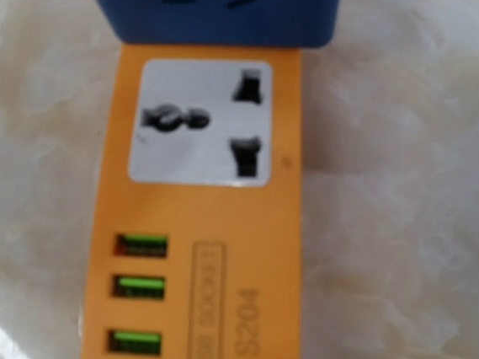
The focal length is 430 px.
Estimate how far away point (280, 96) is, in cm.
10.5
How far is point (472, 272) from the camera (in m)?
0.123
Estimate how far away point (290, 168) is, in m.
0.099
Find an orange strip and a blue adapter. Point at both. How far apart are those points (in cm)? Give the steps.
Orange strip: at (211, 236), depth ≈ 9.5 cm
Blue adapter: at (219, 12), depth ≈ 9.6 cm
Difference in the image plane ≈ 5.2 cm
Depth difference = 9.6 − 9.5 = 0.1 cm
Total distance = √(difference in the image plane² + depth difference²) = √(5.2² + 0.1²) = 5.2 cm
